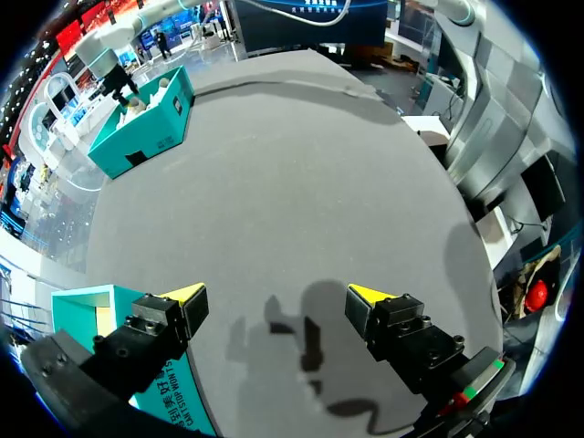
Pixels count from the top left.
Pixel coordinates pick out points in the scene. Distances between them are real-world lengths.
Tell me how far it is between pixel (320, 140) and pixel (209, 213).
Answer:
roughly 27.7 cm
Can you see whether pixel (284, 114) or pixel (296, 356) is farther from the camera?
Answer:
pixel (284, 114)
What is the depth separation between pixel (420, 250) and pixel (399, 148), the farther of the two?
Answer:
roughly 10.1 cm
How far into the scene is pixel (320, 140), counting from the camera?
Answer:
roughly 39.4 cm
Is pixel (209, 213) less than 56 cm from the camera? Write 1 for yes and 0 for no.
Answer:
1
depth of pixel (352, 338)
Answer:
roughly 22.6 cm
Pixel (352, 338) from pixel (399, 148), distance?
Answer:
roughly 40.1 cm
